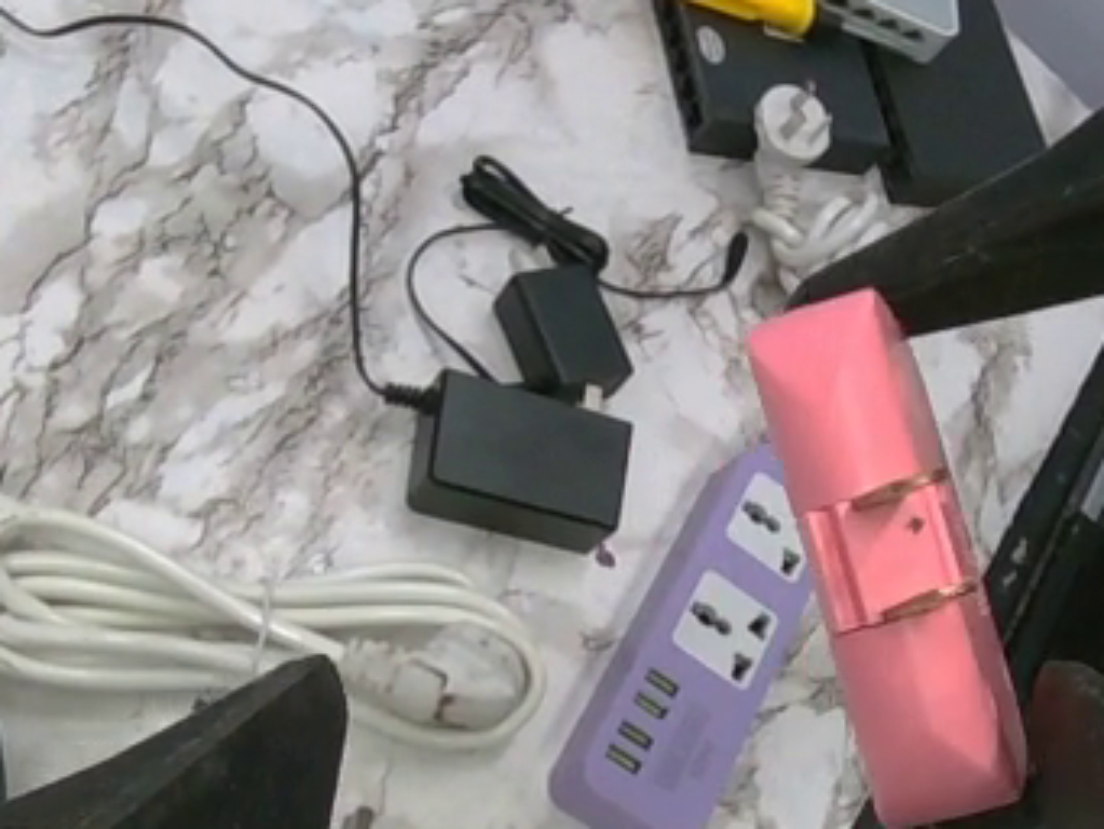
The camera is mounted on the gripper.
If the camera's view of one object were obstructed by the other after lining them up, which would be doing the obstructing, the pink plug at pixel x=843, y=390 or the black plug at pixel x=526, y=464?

the pink plug

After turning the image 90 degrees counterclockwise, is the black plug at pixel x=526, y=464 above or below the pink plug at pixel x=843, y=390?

below

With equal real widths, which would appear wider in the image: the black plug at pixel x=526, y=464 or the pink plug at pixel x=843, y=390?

the pink plug

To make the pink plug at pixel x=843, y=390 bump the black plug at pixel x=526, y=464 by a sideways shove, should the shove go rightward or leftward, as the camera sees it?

leftward

